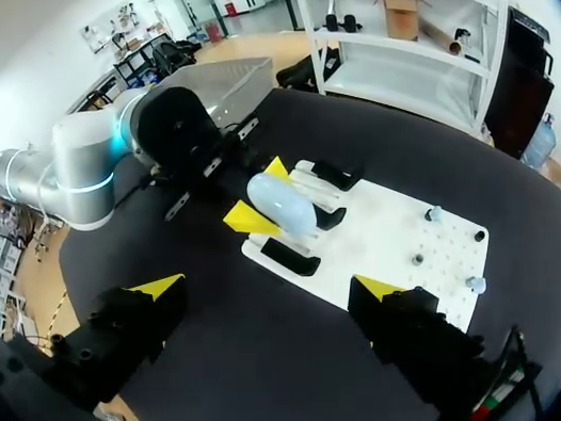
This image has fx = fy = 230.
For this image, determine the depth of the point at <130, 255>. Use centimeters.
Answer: approx. 31.9 centimeters
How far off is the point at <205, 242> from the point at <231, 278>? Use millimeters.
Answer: approx. 69 millimeters
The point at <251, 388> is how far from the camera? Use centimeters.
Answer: approx. 19.4 centimeters
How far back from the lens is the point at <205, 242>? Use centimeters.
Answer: approx. 30.1 centimeters
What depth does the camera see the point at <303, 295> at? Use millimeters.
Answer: approx. 238 millimeters
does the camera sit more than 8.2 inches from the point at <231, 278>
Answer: yes
